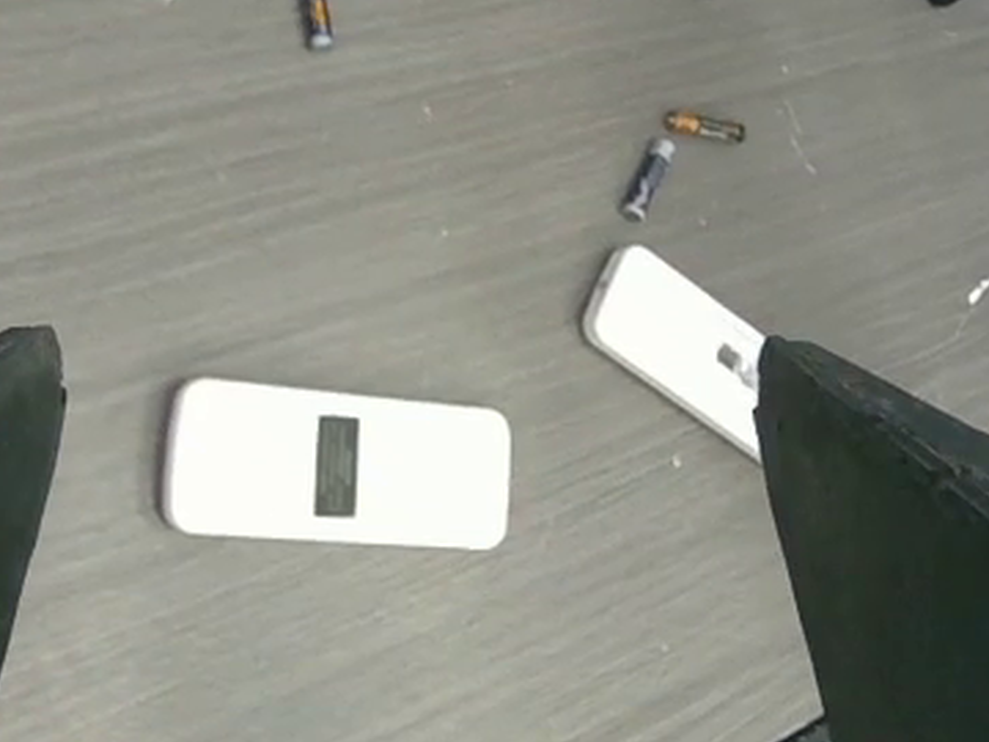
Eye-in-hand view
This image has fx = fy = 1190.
Question: To pick up the white remote control at x=342, y=468, how wide is it across in inches?
Answer: My estimate is 2.1 inches.

Question: Which is further off, the white remote control at x=342, y=468 or the battery at x=655, y=147?
Answer: Looks like the battery.

